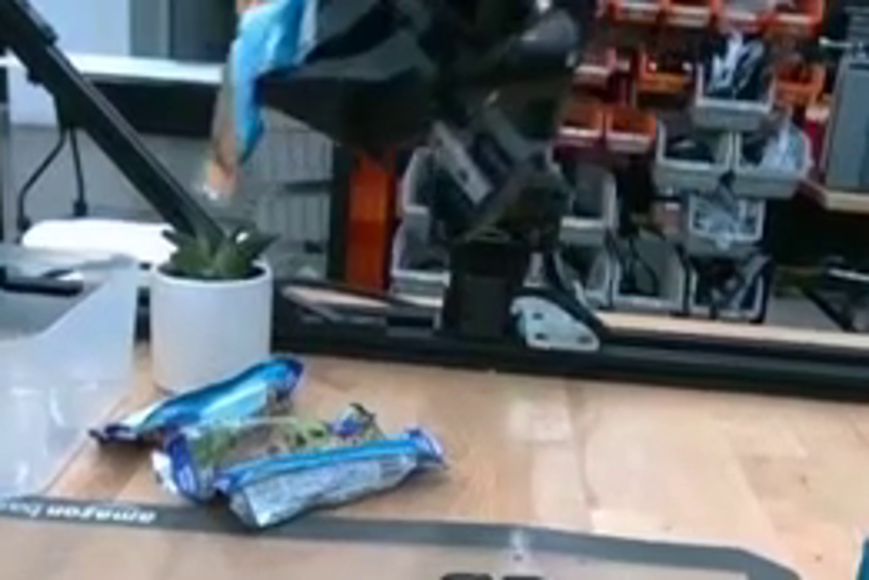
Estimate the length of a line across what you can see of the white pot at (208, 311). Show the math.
Real span ≈ 7.4 cm
Edges: (151, 332), (270, 328)
Span in the image = √((270 - 151)² + (332 - 328)²) = 119 px
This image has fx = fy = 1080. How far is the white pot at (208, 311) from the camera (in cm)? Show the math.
Distance from the camera = focal length × real span / span in the image = 1080 × 7.4 / 119 = 67.2 cm
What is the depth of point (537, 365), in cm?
76.6
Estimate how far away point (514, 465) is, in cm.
62.0
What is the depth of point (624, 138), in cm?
226.2
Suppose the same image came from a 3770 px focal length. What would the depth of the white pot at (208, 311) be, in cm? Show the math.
Distance from the camera = focal length × real span / span in the image = 3770 × 7.4 / 119 = 234.4 cm
